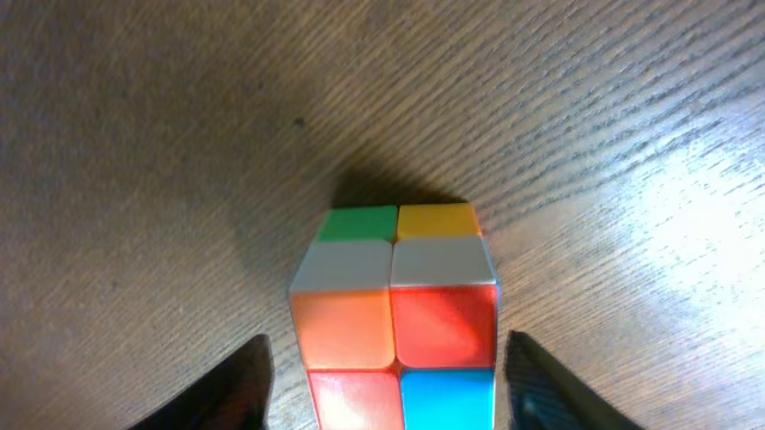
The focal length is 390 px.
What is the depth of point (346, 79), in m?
0.120
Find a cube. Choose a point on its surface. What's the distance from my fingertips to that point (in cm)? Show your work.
Where the fingertips would meet: at (378, 355), depth ≈ 9.5 cm
Cube: at (447, 395), depth ≈ 9.7 cm
Forward = object depth - fingertip depth = 9.7 - 9.5 = 0.2 cm
Right of the fingertips ≈ 1.8 cm
Down from the fingertips ≈ 1.1 cm
Straight-line distance = sqrt(forward^2 + right^2 + down^2) = sqrt(0.2^2 + 1.8^2 + 1.1^2) = 2.1 cm
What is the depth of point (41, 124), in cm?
13.6
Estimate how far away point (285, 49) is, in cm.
11.8
